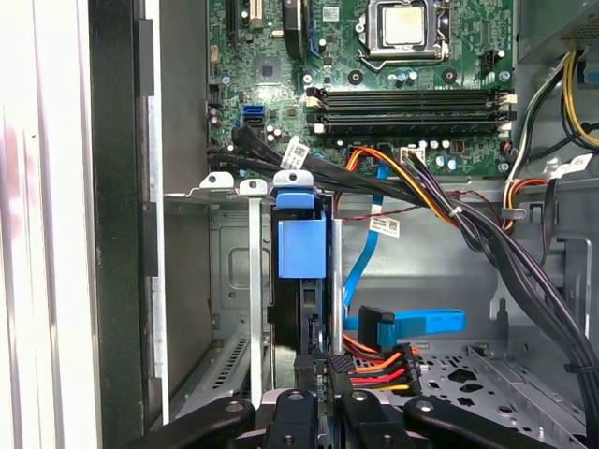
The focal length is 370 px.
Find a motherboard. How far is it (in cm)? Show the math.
Position in the image: (400, 77)
Edges: (209, 88), (511, 88)
Size in the image = 511 - 209 = 302 px
Physical size ~ 24.1 cm
Distance = focal length * physical size / size in the image = 370 * 24.1 / 302 = 29.5 cm
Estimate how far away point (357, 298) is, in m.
0.326
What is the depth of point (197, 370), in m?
0.260
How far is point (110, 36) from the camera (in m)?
0.149
